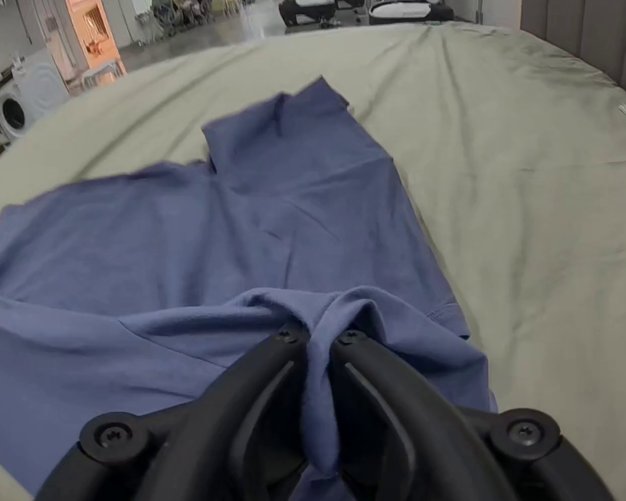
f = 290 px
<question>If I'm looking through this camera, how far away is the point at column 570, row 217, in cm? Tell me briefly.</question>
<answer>The depth of the point at column 570, row 217 is 17.6 cm.</answer>
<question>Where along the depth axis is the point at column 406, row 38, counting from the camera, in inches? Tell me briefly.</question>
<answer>The camera is separated from the point at column 406, row 38 by 20.7 in.</answer>
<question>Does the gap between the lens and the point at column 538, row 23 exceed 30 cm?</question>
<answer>Yes.</answer>
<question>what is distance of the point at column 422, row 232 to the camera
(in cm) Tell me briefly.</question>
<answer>From the lens, the point at column 422, row 232 is about 19.1 cm away.</answer>
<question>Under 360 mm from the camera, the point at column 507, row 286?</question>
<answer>Yes.</answer>
